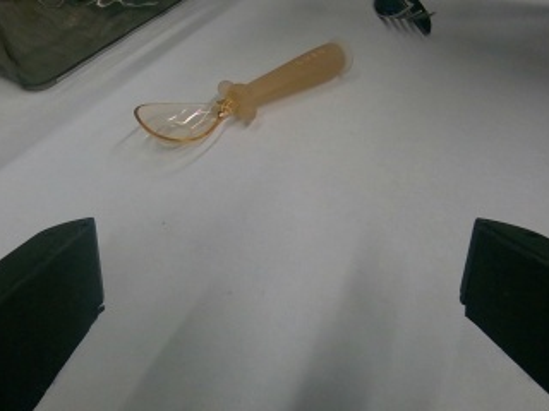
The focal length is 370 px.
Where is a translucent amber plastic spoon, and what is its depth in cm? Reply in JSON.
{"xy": [179, 124], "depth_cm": 18.4}
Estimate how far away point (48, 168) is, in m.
0.162
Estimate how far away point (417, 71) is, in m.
0.228
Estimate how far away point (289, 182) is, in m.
0.166
